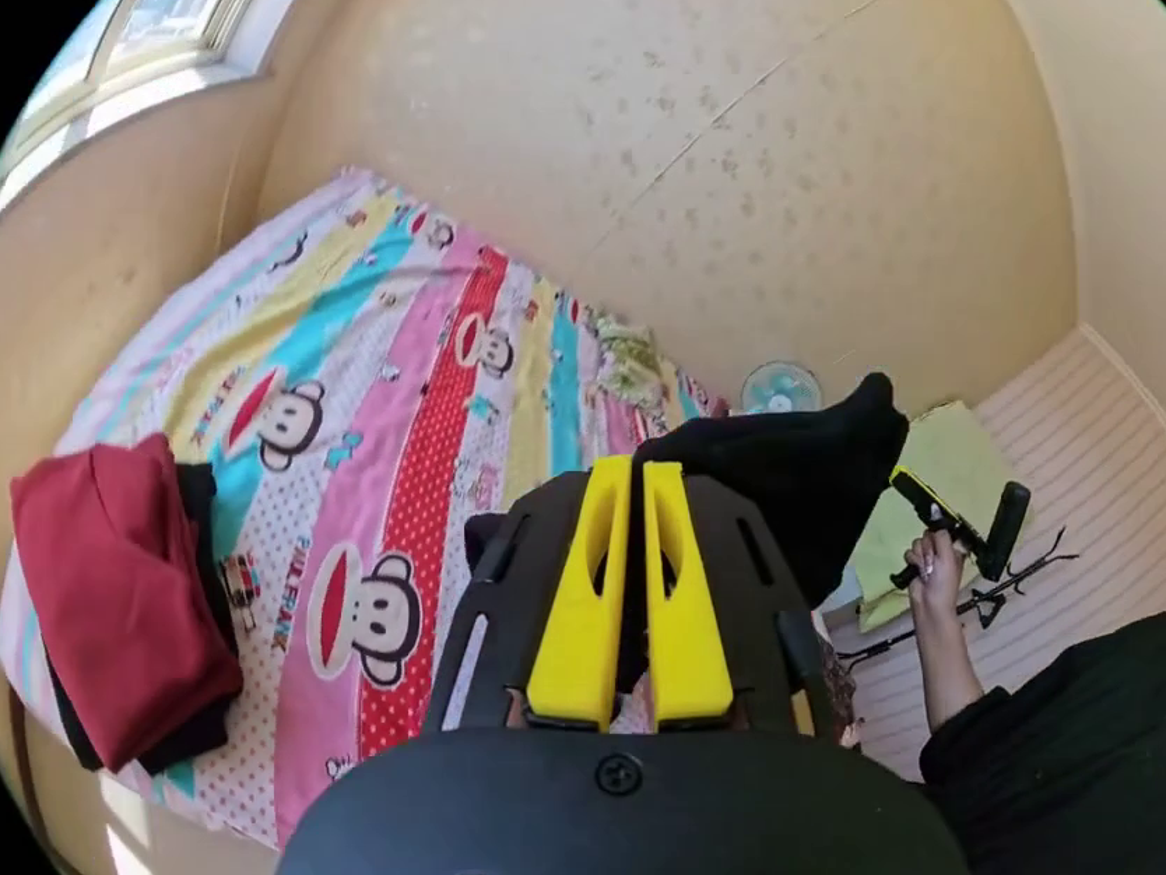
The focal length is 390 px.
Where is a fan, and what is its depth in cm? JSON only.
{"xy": [779, 386], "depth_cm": 138.8}
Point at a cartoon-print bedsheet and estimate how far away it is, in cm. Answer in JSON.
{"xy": [364, 378], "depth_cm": 57.3}
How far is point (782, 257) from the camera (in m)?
1.21
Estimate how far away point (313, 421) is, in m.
0.47
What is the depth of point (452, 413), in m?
0.68
